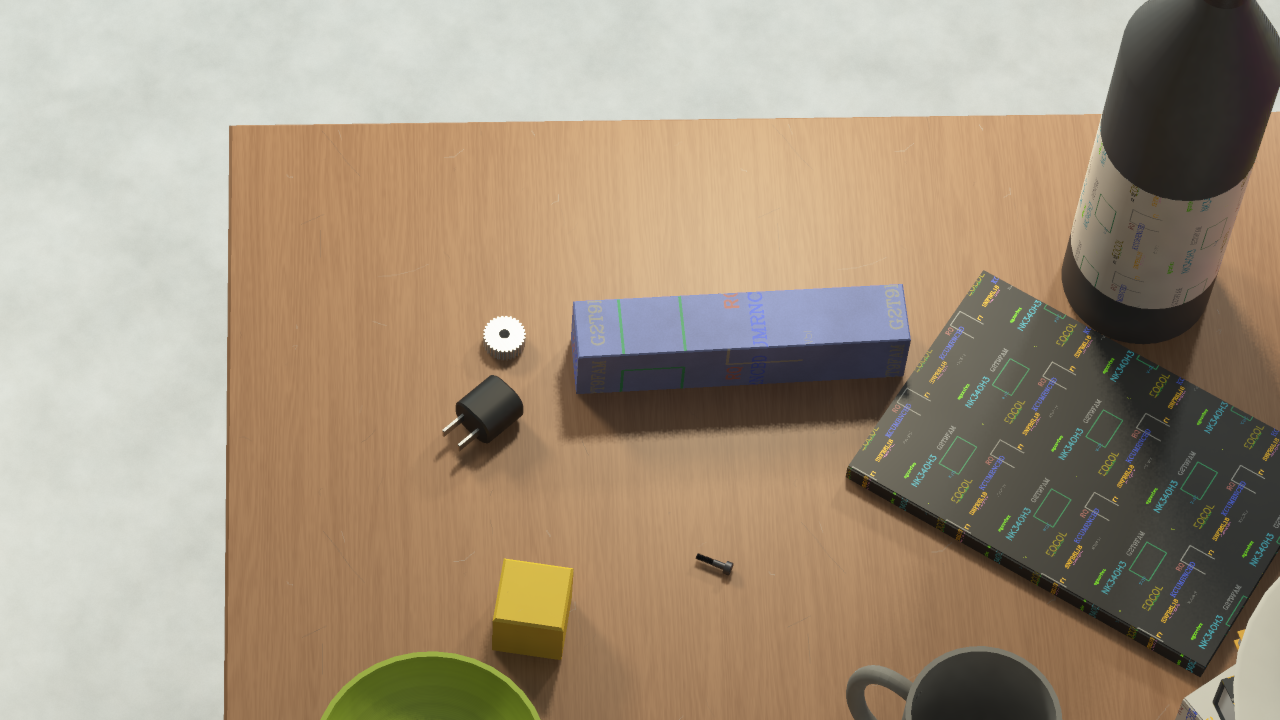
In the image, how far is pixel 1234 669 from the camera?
2.12 metres

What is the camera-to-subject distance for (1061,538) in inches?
85.67

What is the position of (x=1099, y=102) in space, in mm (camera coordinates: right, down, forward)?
(386, -216, 3259)

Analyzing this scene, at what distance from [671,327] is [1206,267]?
305 mm

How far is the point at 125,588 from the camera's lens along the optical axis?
299.0cm

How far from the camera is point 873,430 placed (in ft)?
7.24

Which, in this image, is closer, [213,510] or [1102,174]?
[1102,174]

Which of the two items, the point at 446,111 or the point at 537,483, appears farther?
the point at 446,111

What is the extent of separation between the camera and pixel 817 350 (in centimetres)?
220.3

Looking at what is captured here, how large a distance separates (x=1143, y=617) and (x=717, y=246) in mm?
338

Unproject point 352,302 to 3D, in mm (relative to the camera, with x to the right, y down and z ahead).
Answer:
(-166, -33, 2247)

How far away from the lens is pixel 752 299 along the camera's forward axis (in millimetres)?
2210

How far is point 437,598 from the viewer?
2.15 meters

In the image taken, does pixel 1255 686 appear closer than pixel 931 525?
Yes

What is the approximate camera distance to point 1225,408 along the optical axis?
2.22m

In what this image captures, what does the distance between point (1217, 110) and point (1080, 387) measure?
0.768 ft

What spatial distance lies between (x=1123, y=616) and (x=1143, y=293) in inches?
7.45
